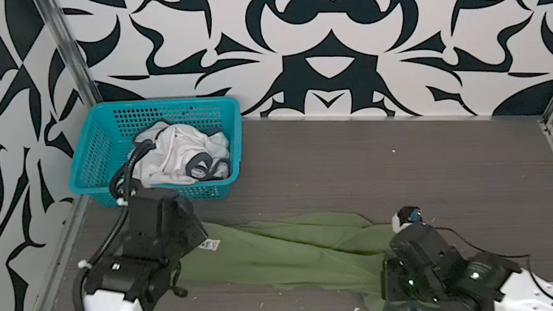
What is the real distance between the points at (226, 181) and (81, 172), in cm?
31.7
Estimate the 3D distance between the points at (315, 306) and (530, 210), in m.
0.54
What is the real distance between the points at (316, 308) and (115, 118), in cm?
66.3
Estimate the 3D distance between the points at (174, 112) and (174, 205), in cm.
69.0
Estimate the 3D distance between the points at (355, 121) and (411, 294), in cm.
63.9
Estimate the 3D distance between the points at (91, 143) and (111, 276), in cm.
60.3
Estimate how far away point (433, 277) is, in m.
0.62
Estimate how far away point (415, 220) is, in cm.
74.8
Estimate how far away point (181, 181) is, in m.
0.97
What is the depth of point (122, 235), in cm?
61.1
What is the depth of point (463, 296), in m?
0.58
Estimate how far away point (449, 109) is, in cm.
126.8
